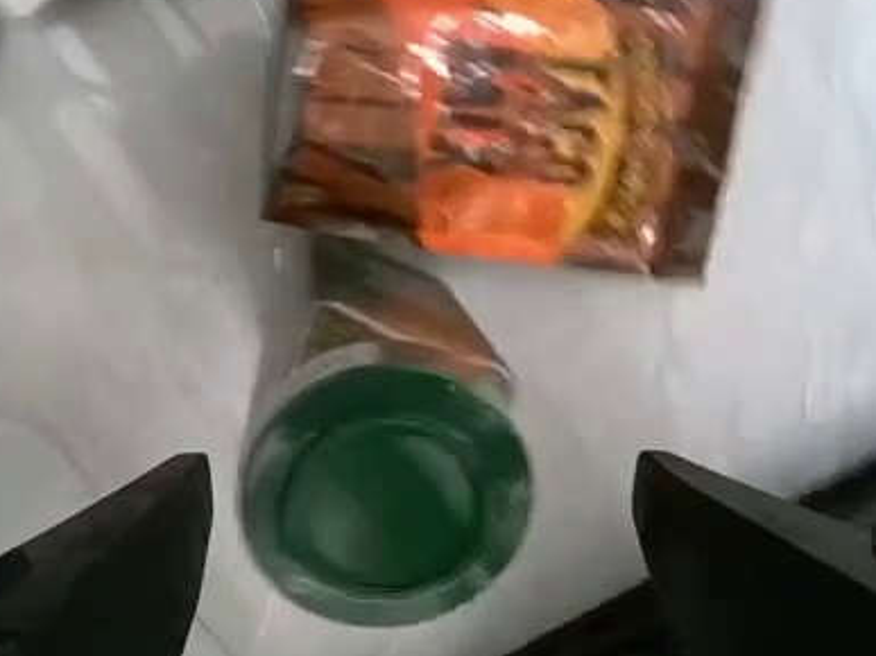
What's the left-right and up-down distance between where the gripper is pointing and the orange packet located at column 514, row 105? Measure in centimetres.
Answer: 2.8 cm to the right and 5.0 cm up, roughly.
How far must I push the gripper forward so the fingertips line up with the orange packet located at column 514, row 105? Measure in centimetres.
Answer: Approx. 10.0 cm.
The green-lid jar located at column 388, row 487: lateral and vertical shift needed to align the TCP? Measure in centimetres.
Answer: Approximately 0.6 cm to the left and 0.2 cm down.
